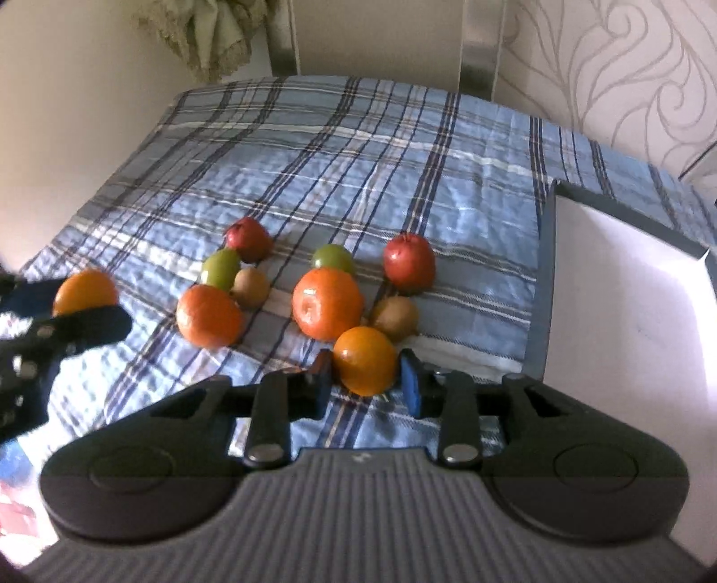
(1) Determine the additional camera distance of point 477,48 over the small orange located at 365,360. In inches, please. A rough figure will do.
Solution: 9 in
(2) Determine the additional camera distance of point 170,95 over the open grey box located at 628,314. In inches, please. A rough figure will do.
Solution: 11 in
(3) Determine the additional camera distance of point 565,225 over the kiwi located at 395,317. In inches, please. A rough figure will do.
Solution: 2 in
